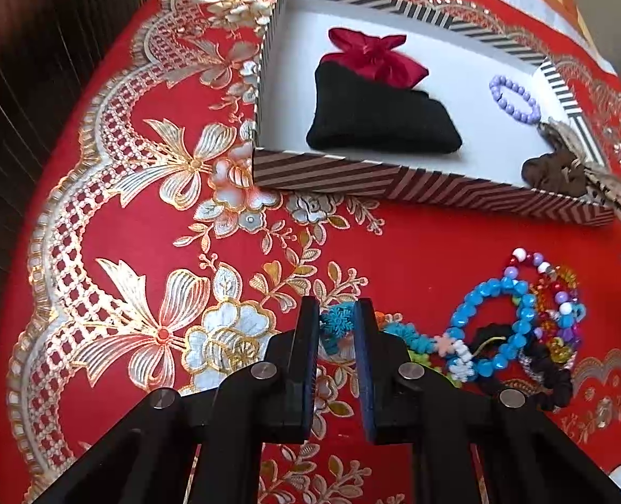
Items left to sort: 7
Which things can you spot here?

I can see a striped box, folded black fabric, a dark red bow, beaded bracelets, dark hair ties and a patterned tablecloth.

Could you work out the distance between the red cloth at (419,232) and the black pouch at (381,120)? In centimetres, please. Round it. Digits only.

7

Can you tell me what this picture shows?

A black gripper is reaching over a red, floral-patterned cloth toward a pile of colorful beaded jewelry, with an open striped box behind it.

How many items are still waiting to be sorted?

There are 7 items left to sort.

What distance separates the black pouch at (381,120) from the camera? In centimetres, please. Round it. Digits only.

19

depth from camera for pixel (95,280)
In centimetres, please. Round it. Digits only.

15

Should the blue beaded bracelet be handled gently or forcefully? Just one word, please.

Gently

